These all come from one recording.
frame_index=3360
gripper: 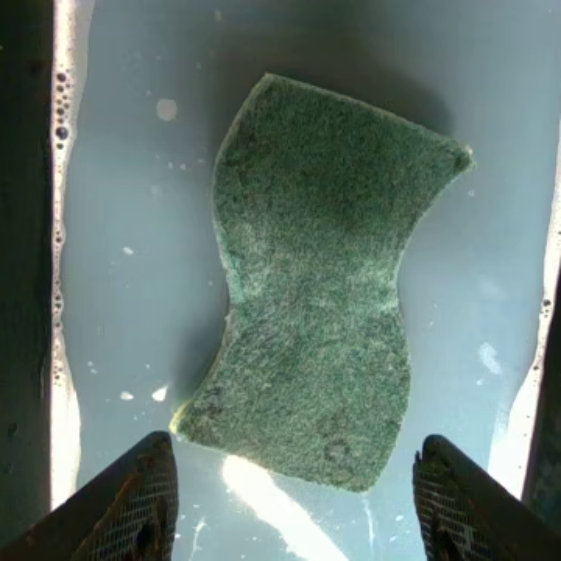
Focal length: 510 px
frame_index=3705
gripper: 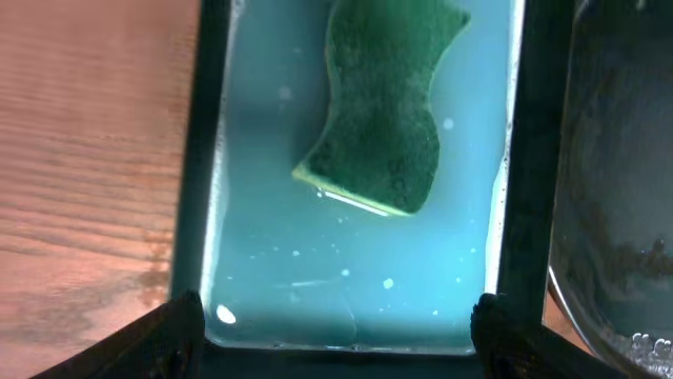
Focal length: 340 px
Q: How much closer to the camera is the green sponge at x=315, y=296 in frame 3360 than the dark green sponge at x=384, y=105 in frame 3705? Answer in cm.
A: 2.4 centimeters
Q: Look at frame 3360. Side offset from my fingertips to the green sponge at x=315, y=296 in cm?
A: Right: 0.6 centimeters
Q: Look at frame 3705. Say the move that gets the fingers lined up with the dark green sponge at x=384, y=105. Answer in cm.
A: Right: 2.4 centimeters, then up: 3.4 centimeters
